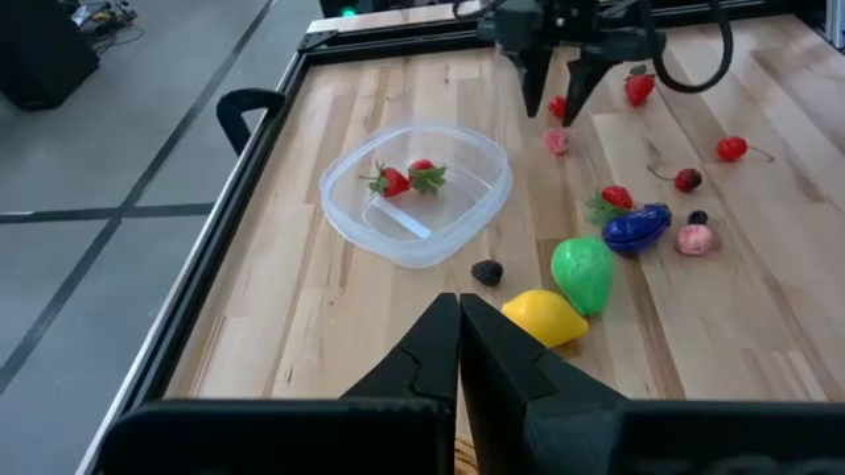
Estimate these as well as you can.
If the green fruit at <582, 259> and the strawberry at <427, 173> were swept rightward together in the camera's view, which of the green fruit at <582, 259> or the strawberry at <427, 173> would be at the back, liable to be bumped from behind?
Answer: the strawberry
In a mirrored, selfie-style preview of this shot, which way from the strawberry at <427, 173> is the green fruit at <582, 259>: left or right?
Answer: left
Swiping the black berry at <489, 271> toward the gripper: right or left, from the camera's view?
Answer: left
